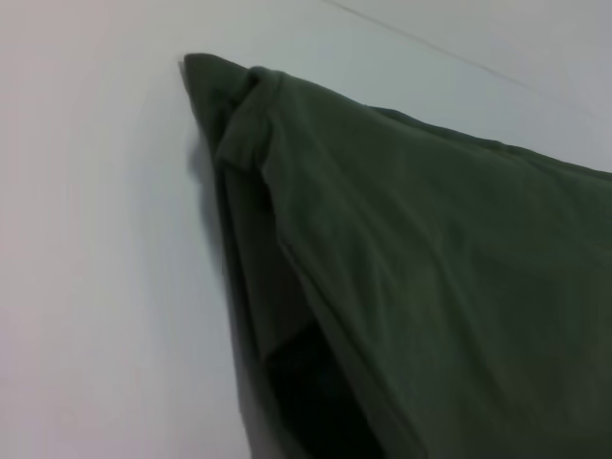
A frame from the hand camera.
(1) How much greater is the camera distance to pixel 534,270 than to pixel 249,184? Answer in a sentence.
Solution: It's 9.5 centimeters deeper.
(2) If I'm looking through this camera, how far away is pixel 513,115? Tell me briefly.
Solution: Roughly 46.5 centimeters from the viewpoint.
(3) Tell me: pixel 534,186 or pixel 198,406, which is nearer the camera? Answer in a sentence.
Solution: Pixel 198,406 is nearer the lens.
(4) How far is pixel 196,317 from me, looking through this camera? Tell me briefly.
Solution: Depth: 21.9 centimeters.
